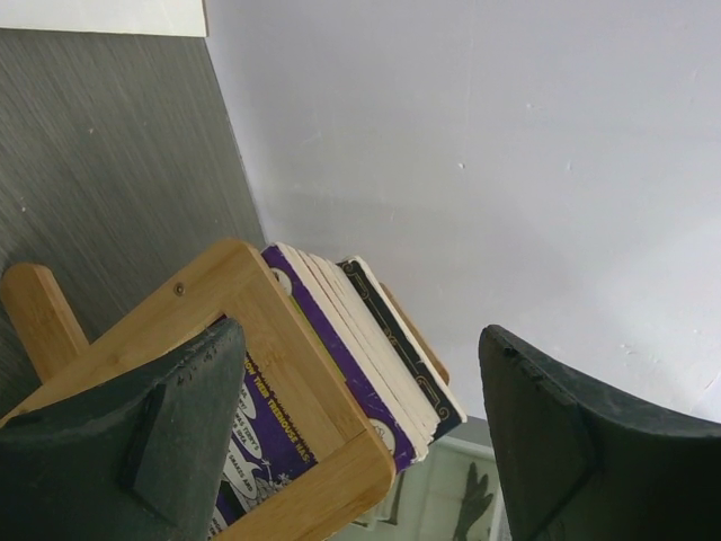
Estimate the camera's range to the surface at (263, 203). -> 588 mm.
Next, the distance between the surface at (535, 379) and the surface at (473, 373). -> I'd say 680 mm.
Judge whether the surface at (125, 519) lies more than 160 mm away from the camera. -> no
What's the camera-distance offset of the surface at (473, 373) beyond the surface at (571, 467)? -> Looks like 668 mm.
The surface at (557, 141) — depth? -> Maybe 445 mm.
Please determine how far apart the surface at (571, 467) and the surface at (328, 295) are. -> Around 204 mm.
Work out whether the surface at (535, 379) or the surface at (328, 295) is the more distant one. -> My answer is the surface at (328, 295).
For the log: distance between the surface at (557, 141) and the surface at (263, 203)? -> Estimated: 333 mm.
